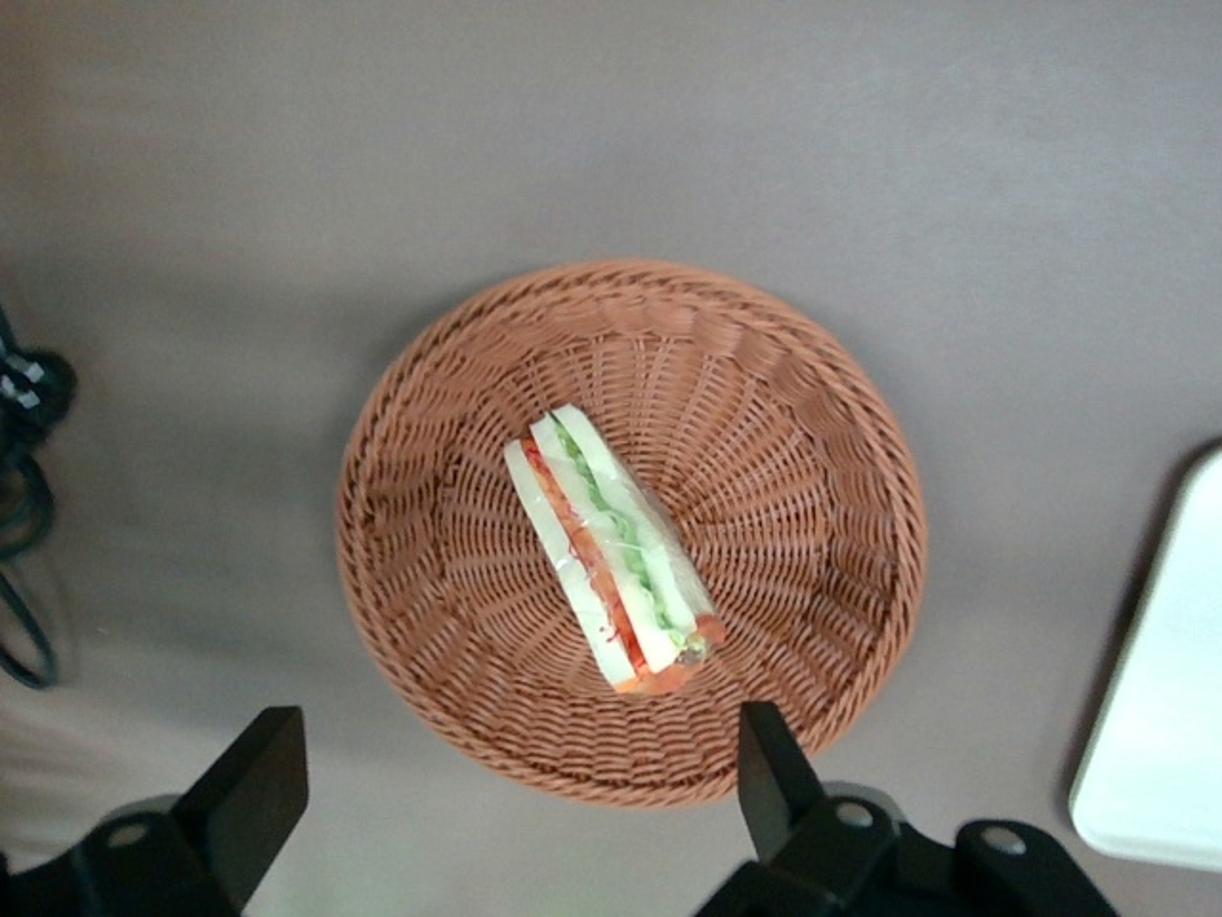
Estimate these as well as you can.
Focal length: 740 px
Question: Which is the wider of the two in real life, the round reddish-brown basket at (804,421) or the sandwich? Format: JSON
Answer: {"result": "round reddish-brown basket"}

Question: Tell me whether the sandwich needs to go down or up in the image to reach the beige tray at (1156,725). Format: JSON
Answer: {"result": "down"}

Question: Which way across the photo must the beige tray at (1156,725) be dragged so that it reaches the sandwich? Answer right or left. Format: JSON
Answer: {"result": "left"}

Question: If the robot picked up the round reddish-brown basket at (804,421), would it need to carry it left or right to reach the sandwich? Format: JSON
Answer: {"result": "left"}

